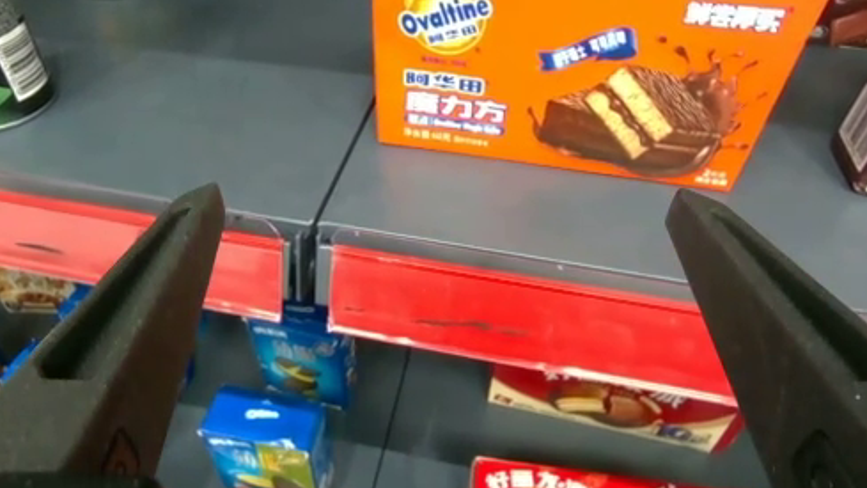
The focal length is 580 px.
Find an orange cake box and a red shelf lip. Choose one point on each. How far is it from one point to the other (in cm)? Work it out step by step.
Orange cake box: at (585, 52), depth ≈ 23.3 cm
Red shelf lip: at (476, 313), depth ≈ 24.1 cm
Offset in the image plane ≈ 11.4 cm
Depth offset = 24.1 − 23.3 = 0.8 cm
Distance = √(offset in the image plane² + depth offset²) = √(11.4² + 0.8²) = 11.4 cm
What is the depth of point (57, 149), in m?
0.291
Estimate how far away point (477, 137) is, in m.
0.271
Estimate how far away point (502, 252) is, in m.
0.236
